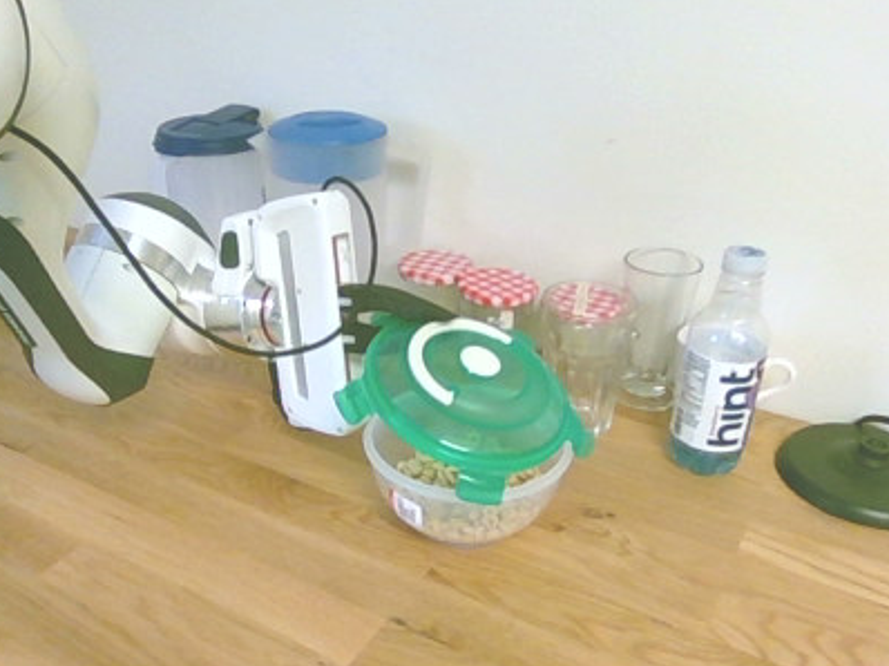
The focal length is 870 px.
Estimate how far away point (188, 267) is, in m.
0.75
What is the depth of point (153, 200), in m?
0.72
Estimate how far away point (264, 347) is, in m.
0.75
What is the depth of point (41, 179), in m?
0.55
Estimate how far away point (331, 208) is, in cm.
68.7
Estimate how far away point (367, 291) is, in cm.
69.3
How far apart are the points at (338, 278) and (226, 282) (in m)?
0.10
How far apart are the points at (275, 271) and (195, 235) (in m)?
0.08
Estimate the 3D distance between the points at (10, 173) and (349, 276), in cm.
27.4
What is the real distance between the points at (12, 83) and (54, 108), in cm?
4.7
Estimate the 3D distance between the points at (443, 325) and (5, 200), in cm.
31.2
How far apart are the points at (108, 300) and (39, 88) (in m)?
0.20
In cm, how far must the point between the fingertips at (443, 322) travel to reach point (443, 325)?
0.2
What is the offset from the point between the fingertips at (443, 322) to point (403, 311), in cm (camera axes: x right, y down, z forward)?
-3.1, -0.9, 0.5
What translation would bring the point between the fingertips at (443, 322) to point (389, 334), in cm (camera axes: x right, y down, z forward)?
-4.1, 0.7, 1.9
